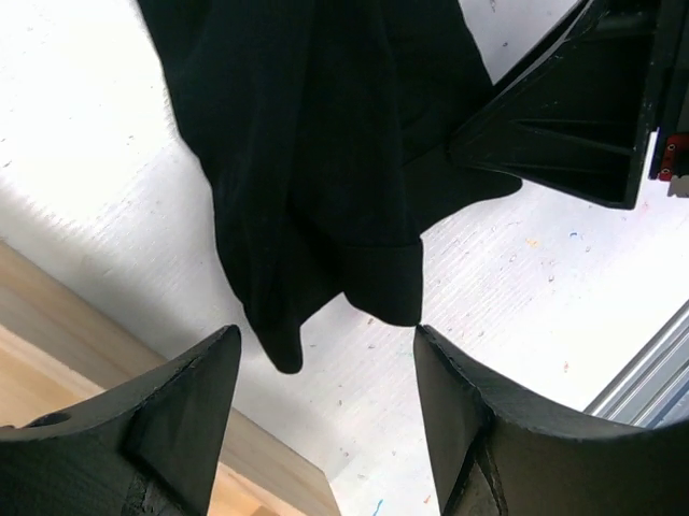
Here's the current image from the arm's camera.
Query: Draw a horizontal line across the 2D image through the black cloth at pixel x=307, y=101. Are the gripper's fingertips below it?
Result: yes
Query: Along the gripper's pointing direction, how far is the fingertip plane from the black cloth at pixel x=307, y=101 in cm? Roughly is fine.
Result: 8 cm
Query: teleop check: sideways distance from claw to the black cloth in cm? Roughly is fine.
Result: 1 cm left
